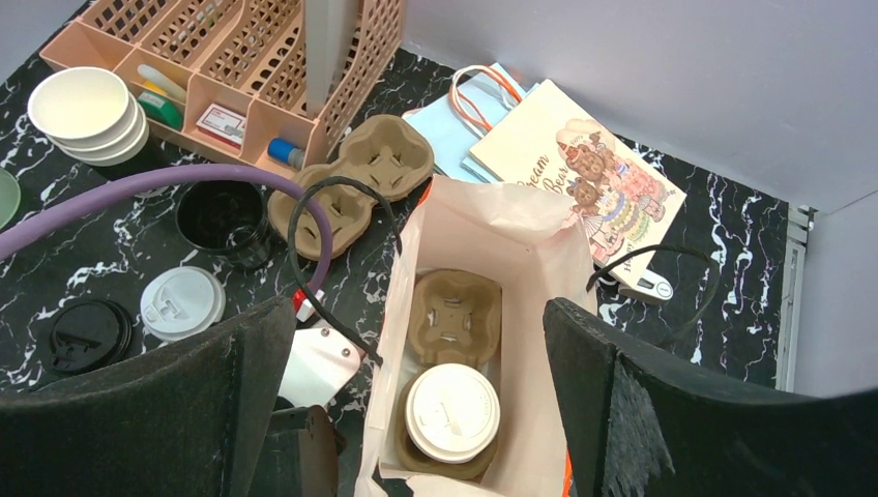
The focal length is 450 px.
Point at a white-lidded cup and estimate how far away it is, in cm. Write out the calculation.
Pixel: (452, 403)
Endpoints: (452, 363), (452, 463)
Apparent size = 463 − 363 = 100 px
Real size ≈ 8.8 cm
Depth = focal length × real size / apparent size = 450 × 8.8 / 100 = 39.6 cm
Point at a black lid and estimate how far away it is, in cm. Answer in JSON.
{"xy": [83, 344], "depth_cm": 48.1}
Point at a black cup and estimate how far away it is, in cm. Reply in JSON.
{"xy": [224, 227], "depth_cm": 52.9}
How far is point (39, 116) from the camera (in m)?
0.43
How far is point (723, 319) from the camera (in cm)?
60.7
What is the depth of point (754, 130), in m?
0.62
